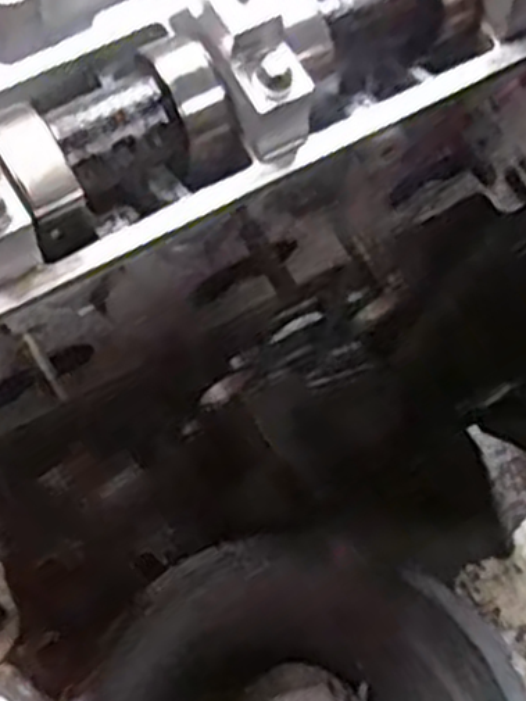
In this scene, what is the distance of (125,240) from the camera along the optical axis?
327mm

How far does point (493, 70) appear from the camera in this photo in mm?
363

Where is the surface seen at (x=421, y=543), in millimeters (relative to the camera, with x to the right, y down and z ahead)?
(129, 158, 838)

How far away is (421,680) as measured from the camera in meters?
0.673

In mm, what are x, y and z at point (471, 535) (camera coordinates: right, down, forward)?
(171, 153, 852)

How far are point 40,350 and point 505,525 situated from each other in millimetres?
589

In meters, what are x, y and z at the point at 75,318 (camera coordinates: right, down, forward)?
(-0.067, -0.011, 0.374)

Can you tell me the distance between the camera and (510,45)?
0.359 metres

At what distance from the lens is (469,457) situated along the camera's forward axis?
884 millimetres

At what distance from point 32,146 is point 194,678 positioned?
504 millimetres

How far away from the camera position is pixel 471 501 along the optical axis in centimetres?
86.3

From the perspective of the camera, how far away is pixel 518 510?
87.4 cm

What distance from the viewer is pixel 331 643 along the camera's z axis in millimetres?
736

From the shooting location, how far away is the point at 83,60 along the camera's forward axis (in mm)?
352
